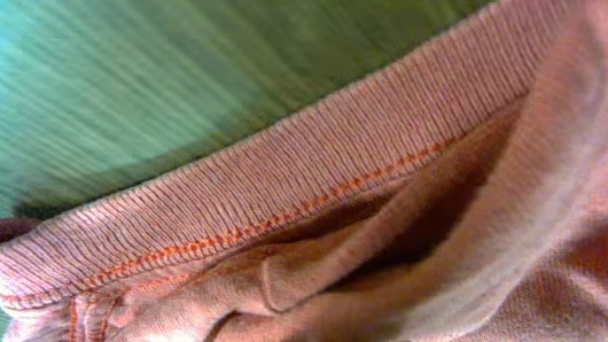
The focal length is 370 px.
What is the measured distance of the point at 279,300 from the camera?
0.080 meters

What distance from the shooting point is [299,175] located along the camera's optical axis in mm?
70

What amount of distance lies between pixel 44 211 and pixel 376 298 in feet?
0.234

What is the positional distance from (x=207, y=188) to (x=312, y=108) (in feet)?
0.087

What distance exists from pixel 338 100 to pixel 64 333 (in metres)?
0.094

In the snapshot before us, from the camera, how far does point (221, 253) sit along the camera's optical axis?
0.270 feet

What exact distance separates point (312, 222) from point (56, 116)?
4.9 centimetres

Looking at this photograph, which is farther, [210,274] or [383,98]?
[210,274]

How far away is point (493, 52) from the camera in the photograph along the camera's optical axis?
0.056m

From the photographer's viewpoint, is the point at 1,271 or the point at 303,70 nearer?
the point at 303,70

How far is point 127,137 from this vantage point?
0.065 meters

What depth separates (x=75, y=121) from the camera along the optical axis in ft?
0.206

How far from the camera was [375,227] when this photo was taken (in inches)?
2.91

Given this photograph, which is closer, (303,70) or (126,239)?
(303,70)

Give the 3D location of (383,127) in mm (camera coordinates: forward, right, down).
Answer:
(64, 14, -7)

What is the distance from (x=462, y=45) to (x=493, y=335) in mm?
77

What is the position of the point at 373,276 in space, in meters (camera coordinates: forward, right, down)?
(0.081, 0.015, 0.023)

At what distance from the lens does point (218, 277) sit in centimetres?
8.3

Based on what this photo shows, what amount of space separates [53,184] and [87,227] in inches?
0.45

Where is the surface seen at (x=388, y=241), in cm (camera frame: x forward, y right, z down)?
(7.6, 1.7, 1.4)

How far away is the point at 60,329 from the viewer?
9.7cm
